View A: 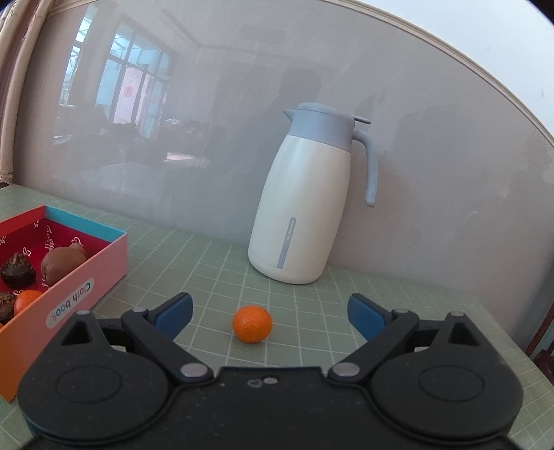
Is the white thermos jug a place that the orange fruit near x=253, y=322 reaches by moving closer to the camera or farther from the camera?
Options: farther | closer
farther
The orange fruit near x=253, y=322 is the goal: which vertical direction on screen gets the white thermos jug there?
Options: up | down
down
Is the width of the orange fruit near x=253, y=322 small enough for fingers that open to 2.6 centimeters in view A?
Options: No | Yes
No
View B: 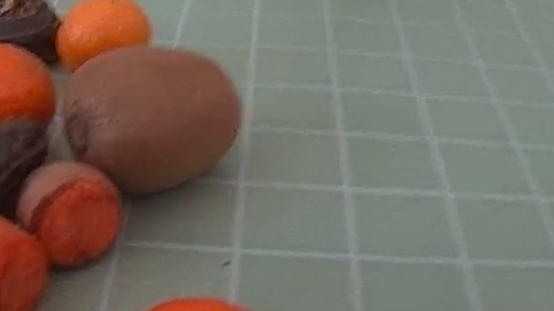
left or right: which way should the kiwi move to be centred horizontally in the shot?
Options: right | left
right
